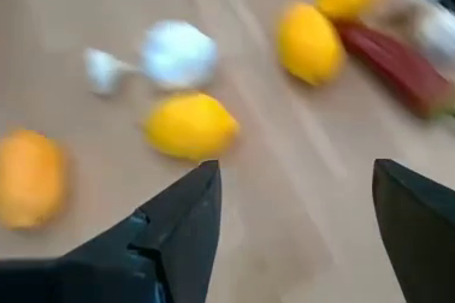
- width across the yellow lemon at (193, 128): 58mm
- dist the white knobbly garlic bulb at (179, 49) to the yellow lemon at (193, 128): 64mm
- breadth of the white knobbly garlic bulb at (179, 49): 61mm
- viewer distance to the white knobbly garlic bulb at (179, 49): 307mm
